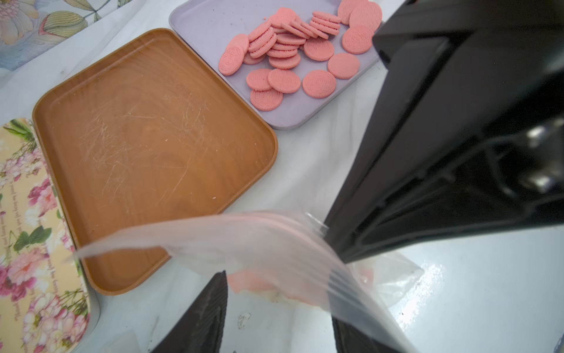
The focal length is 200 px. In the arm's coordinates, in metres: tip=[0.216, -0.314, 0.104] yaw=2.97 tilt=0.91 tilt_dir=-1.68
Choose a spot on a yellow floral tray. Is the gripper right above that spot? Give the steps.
Yellow floral tray: at (45, 305)
Going straight down, the gripper lands at: (287, 278)
Gap right in the picture ≈ -0.227 m
Gap up in the picture ≈ -0.022 m
Picture right, in the arm's axes = (cos(yaw), sin(yaw)) = (cos(2.97), sin(2.97)) = (-0.985, 0.171)
Picture up, in the arm's axes = (-sin(yaw), cos(yaw)) = (-0.171, -0.985)
Move = gap right × picture right + gap up × picture up = -0.227 × (-0.985, 0.171) + (-0.022) × (-0.171, -0.985) = (0.227, -0.017) m
Goal = tip + move = (0.216, -0.314) + (0.227, -0.017) = (0.443, -0.331) m
Distance to move = √(0.227² + (-0.017)²) = 0.228 m
Lined up (within 0.02 m)? 0.228 ≥ 0.02, so no
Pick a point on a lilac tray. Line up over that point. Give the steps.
Lilac tray: at (206, 22)
Going straight down, the gripper lands at: (287, 278)
Gap right in the picture ≈ -0.126 m
Gap up in the picture ≈ 0.353 m
Picture right, in the arm's axes = (cos(yaw), sin(yaw)) = (cos(2.97), sin(2.97)) = (-0.985, 0.171)
Picture up, in the arm's axes = (-sin(yaw), cos(yaw)) = (-0.171, -0.985)
Move = gap right × picture right + gap up × picture up = -0.126 × (-0.985, 0.171) + 0.353 × (-0.171, -0.985) = (0.064, -0.369) m
Goal = tip + move = (0.216, -0.314) + (0.064, -0.369) = (0.280, -0.683) m
Distance to move = √(0.064² + (-0.369)²) = 0.375 m
Lined up before moving (within 0.02 m)? 0.375 ≥ 0.02, so no
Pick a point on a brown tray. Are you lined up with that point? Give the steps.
Brown tray: at (157, 146)
Going straight down, the gripper lands at: (287, 278)
Gap right in the picture ≈ -0.156 m
Gap up in the picture ≈ 0.134 m
Picture right, in the arm's axes = (cos(yaw), sin(yaw)) = (cos(2.97), sin(2.97)) = (-0.985, 0.171)
Picture up, in the arm's axes = (-sin(yaw), cos(yaw)) = (-0.171, -0.985)
Move = gap right × picture right + gap up × picture up = -0.156 × (-0.985, 0.171) + 0.134 × (-0.171, -0.985) = (0.131, -0.159) m
Goal = tip + move = (0.216, -0.314) + (0.131, -0.159) = (0.347, -0.473) m
Distance to move = √(0.131² + (-0.159)²) = 0.206 m
Lined up (within 0.02 m)? 0.206 ≥ 0.02, so no
